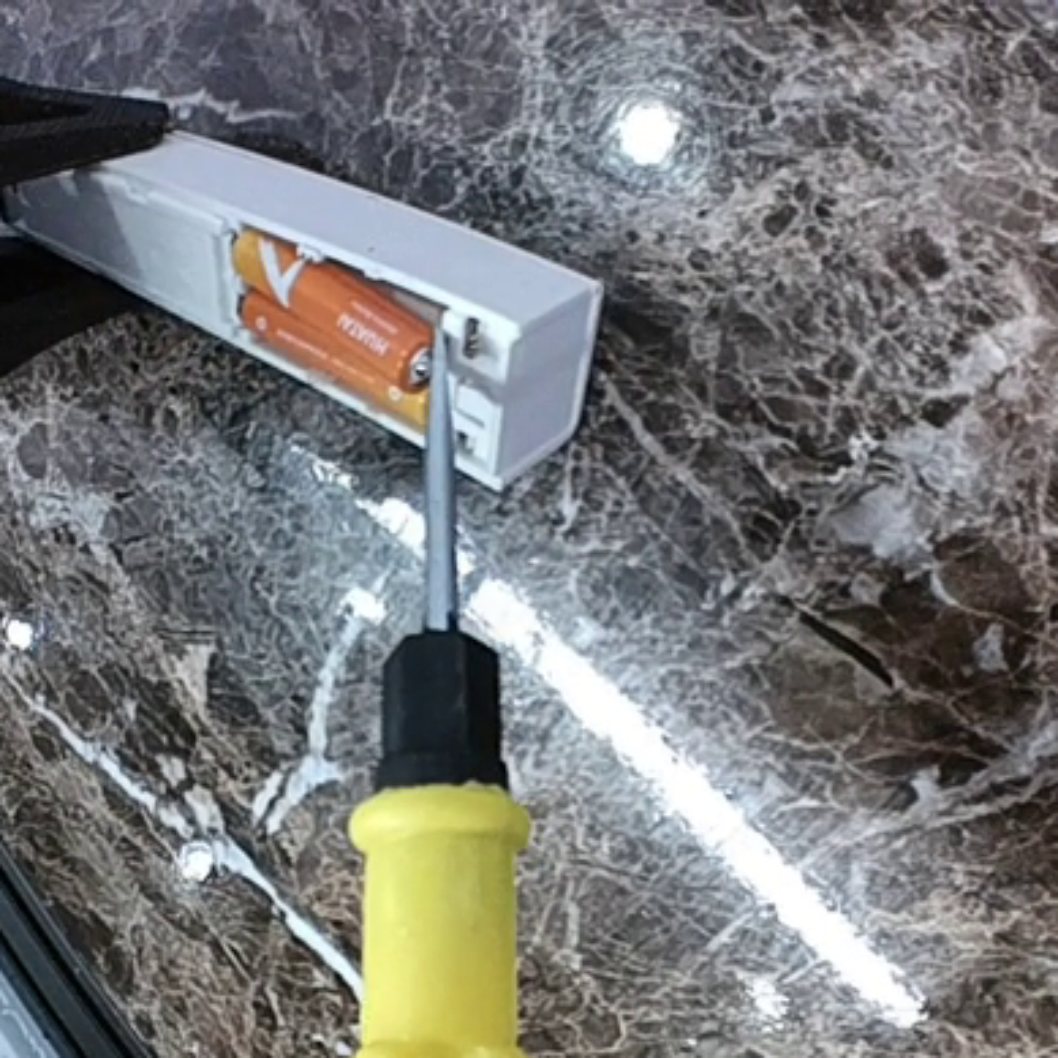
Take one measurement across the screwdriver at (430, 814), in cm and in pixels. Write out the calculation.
True size ≈ 1.7 cm
Edge pixels: (354, 814), (526, 815)
Size in pixels = √((526 - 354)² + (815 - 814)²) = 172 px
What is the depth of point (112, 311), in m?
0.180
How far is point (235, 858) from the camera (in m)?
0.217
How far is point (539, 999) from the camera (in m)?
0.173
